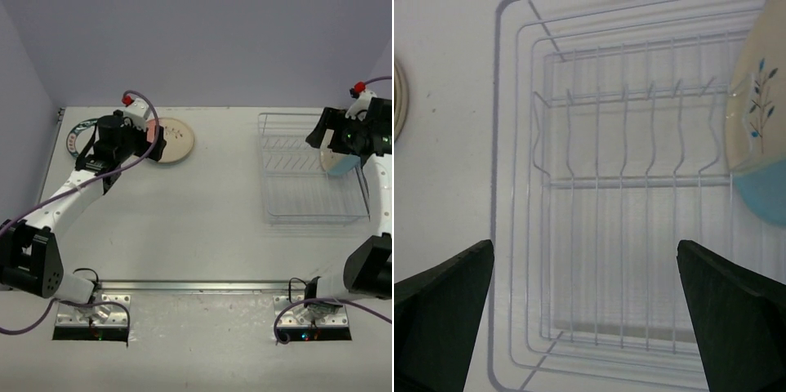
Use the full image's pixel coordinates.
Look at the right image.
**Tell me whether the jaws would still fall short of the dish rack near (519, 205) once pushed 15 cm along their axis. (yes/no)**
Yes

**Is the dish rack near (519, 205) left or right of the gripper, and by how much?**
8.9 cm left

